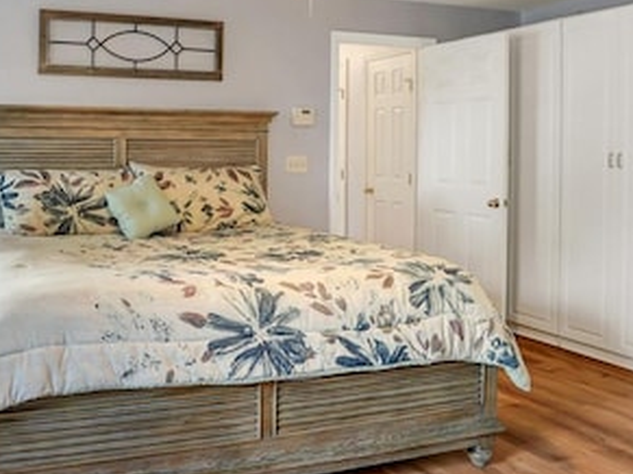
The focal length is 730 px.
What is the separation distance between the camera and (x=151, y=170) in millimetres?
3957

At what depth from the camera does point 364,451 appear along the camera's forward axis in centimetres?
272

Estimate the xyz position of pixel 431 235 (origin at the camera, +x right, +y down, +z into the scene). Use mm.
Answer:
(795, -20, 5338)

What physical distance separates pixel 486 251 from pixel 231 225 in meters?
1.82

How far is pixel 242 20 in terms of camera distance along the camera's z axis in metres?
4.65

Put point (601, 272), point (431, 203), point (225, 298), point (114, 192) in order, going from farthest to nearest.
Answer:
point (431, 203) > point (601, 272) > point (114, 192) > point (225, 298)

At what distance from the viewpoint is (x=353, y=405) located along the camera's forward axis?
269 centimetres

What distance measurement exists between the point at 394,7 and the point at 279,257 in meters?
2.90

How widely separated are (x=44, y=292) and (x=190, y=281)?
49 cm

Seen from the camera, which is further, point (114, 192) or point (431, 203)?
point (431, 203)

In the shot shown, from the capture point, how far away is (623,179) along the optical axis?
428cm

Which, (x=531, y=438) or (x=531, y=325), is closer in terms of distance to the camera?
(x=531, y=438)

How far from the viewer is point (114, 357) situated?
7.20 ft

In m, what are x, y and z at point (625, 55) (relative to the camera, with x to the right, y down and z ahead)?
(1.67, -1.01, 4.19)

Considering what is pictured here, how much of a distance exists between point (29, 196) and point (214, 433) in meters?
1.81

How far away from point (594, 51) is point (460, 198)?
1251mm

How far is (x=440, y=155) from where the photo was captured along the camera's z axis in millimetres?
5203

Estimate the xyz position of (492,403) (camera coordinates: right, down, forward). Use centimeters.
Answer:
(66, 64, 299)

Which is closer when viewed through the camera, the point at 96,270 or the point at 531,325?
the point at 96,270

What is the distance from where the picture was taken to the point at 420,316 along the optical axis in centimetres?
275

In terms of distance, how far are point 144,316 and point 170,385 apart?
238 millimetres

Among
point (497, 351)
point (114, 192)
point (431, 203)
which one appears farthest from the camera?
point (431, 203)

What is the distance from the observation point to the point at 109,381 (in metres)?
2.19
